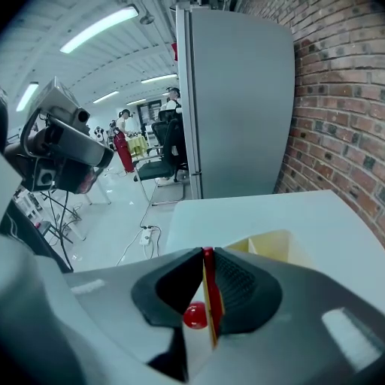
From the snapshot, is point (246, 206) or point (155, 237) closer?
point (246, 206)

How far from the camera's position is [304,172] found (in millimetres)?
410

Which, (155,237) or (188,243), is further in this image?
(155,237)

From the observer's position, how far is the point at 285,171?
1.867 feet

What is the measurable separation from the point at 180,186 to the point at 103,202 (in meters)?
1.342

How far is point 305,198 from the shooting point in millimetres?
254

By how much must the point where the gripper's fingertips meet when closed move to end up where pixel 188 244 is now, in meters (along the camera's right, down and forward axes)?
(-0.015, 0.056, 0.115)

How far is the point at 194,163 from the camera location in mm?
559

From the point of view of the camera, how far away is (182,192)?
1.636 meters

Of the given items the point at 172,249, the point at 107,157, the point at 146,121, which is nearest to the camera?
the point at 107,157

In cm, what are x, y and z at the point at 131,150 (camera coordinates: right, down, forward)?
(-145.2, -96.4, 244.0)

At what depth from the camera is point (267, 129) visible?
0.431m

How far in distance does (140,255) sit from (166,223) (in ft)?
1.370

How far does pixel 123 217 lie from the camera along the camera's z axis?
135.6 centimetres

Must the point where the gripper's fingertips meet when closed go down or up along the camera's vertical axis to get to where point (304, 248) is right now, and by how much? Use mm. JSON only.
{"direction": "down", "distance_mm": 69}

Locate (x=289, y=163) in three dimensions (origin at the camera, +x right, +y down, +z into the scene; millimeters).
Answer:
(578, -177, 526)

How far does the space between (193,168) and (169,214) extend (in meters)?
0.872

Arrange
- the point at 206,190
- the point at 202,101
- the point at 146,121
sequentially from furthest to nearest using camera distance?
the point at 146,121 > the point at 206,190 > the point at 202,101

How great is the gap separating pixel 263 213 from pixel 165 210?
1.244m

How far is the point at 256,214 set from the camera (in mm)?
250

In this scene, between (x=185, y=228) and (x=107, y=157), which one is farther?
(x=185, y=228)

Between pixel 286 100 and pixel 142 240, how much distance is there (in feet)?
4.819

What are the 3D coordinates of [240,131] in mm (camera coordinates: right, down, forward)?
(216, -283, 455)

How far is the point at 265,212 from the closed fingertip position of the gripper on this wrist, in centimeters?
22.7

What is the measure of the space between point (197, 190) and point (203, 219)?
40.3 cm

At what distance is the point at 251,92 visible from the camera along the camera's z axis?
344 mm

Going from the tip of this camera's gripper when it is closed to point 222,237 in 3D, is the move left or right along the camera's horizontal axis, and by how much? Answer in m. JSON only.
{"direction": "right", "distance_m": 0.055}
